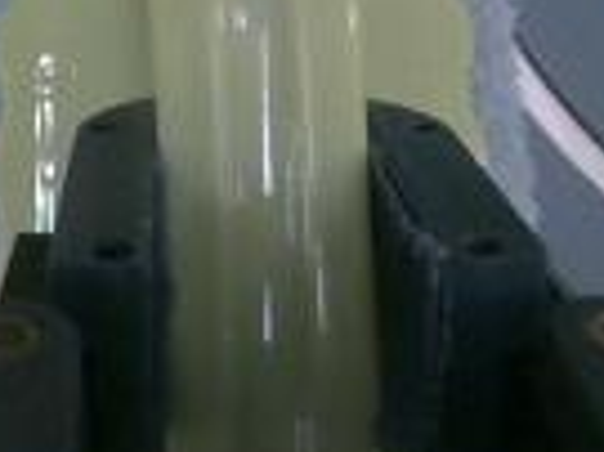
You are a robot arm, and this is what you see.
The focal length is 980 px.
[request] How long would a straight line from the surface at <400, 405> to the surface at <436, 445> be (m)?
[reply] 0.005 m
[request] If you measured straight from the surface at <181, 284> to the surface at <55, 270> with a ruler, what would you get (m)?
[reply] 0.018 m
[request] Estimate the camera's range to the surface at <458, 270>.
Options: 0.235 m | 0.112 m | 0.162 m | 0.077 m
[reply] 0.077 m
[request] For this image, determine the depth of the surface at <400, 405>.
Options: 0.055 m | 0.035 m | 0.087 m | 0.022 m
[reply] 0.087 m
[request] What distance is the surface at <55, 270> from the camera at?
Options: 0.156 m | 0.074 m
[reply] 0.074 m
